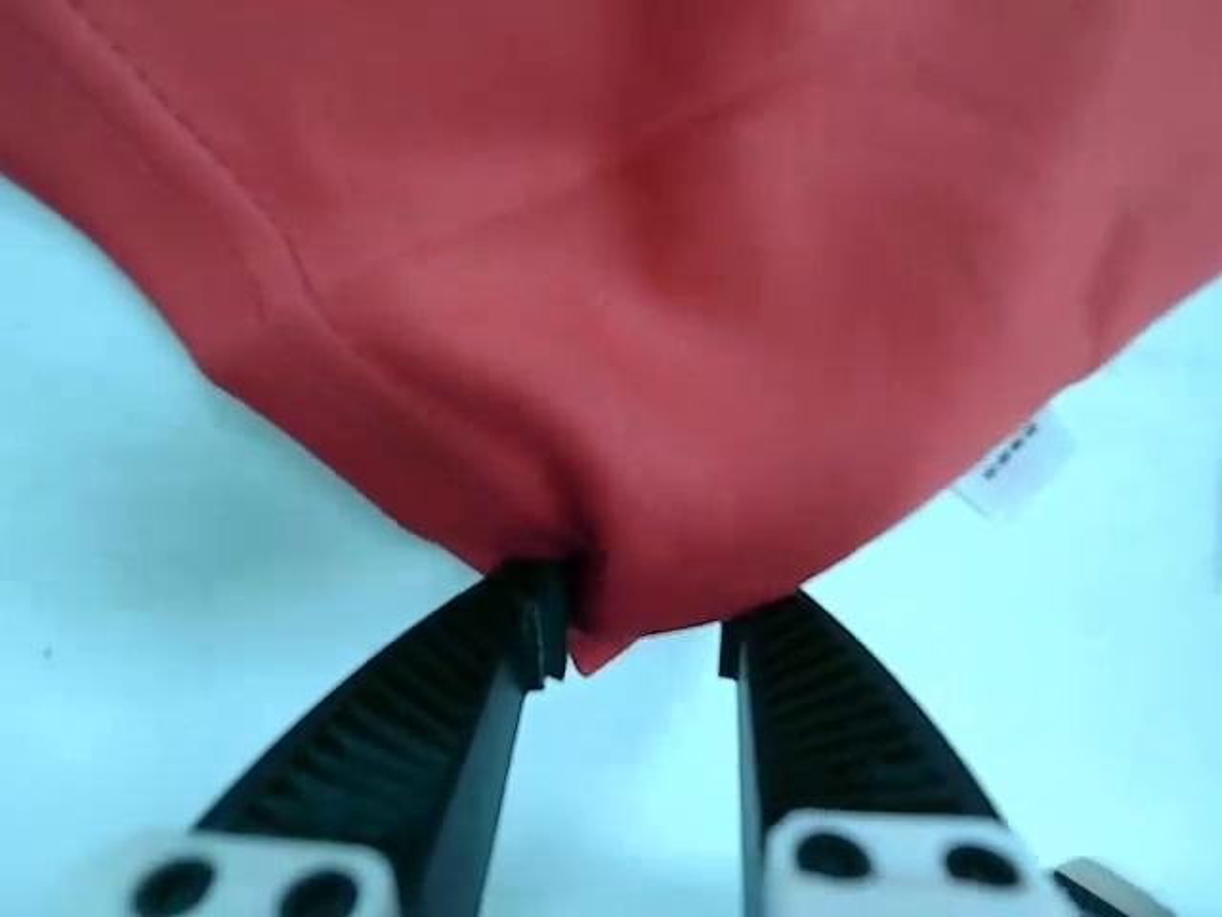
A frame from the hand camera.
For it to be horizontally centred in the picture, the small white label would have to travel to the left.
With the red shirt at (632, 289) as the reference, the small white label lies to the right in the picture.
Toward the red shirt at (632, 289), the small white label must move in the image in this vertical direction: up.
